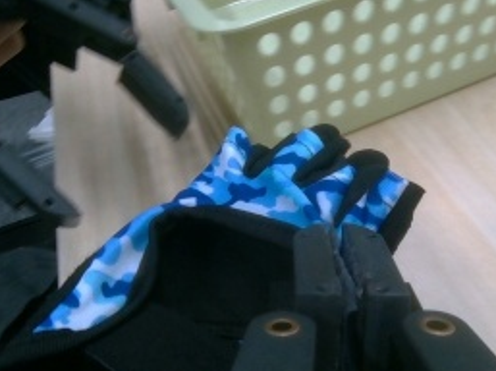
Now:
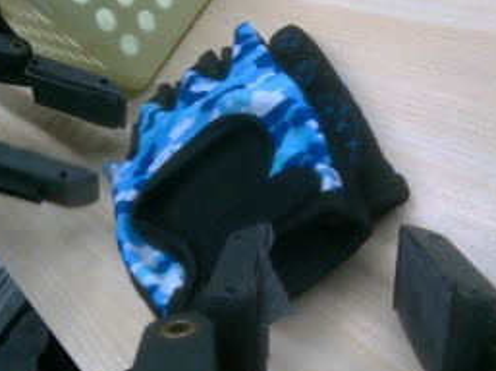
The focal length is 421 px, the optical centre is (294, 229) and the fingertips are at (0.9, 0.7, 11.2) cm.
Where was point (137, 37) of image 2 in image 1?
[290, 102]
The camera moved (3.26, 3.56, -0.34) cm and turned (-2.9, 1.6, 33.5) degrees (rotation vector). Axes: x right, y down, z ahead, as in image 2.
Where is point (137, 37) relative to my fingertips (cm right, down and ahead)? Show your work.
Match in image 1: (290, 102)
Lens distortion: small
Corrected for the turn = (290, 102) rotated by (2.9, -1.6, -33.5) degrees = (202, 106)
Parallax in y = 106 - 37 = 69 px
Pixels from centre = 106 - 229 = -123 px
Depth = (focal length × move down - pixels from centre × move ahead) / parallax = (421 × 3.56 - (-123) × (-0.34)) / 69 = (1498.76 - 41.82) / 69 = 1456.94 / 69 = 21.1 cm
Right of the camera = (x - centre x) × depth / focal length = (137 - 294) × 21.1 / 421 = -7.9 cm
Down from the camera = (y - centre y) × depth / focal length = (37 - 229) × 21.1 / 421 = -9.6 cm
From the fingertips = (right, down, depth) - fingertips = (-7.9, -9.6, 21.1) - (0.9, 0.7, 11.2) = (-8.8, -10.3, 9.9) cm
Between the fingers? no
